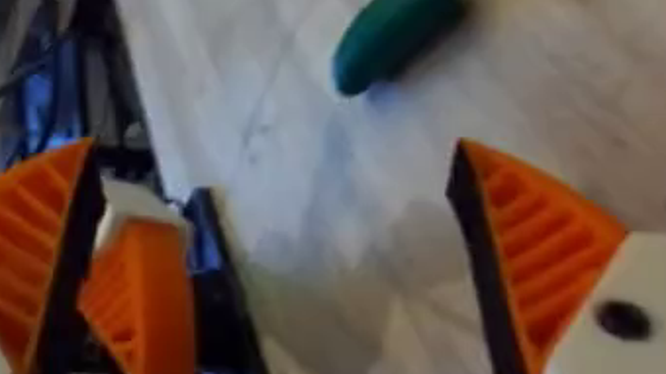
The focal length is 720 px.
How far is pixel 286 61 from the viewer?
493 millimetres

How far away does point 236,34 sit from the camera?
1.855ft

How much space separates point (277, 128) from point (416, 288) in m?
0.178

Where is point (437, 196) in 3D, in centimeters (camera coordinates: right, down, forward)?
(5.0, 0.4, 35.5)

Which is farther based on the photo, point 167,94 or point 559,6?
point 167,94

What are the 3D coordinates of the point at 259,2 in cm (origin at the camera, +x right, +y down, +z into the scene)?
(-5.6, -14.1, 53.6)

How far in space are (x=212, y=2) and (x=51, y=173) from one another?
0.468m

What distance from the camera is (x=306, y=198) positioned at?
455 millimetres

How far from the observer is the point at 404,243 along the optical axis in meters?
0.373

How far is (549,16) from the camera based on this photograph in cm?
30.7

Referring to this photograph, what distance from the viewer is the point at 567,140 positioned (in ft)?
0.971

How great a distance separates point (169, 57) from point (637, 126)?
1.694ft

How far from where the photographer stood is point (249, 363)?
47.8cm

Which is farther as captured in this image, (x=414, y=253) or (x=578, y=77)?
(x=414, y=253)

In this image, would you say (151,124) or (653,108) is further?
(151,124)

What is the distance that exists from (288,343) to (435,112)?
184 millimetres

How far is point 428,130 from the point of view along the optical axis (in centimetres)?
36.6
